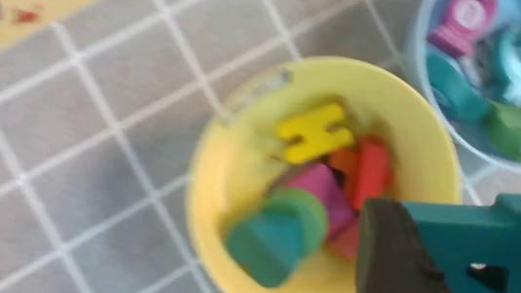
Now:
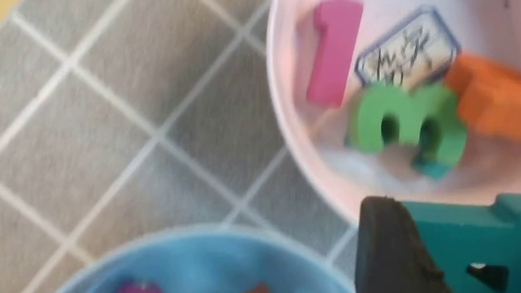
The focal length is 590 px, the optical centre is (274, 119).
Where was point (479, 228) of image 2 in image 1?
moved
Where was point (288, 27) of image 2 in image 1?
out of view
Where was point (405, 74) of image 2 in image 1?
out of view
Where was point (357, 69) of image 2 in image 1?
out of view
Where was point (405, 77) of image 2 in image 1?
out of view
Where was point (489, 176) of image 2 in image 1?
out of view
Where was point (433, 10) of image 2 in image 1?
out of view
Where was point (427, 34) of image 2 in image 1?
out of view
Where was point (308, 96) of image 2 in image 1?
out of view
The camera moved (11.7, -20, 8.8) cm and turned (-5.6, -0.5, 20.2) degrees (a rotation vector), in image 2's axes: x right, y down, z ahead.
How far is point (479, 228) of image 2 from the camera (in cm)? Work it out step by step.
Match in image 1: it moved, so can't triangulate
Depth ~ 11.1 cm
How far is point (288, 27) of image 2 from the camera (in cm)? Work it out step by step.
Match in image 1: out of view, so can't triangulate
Depth ~ 20.6 cm
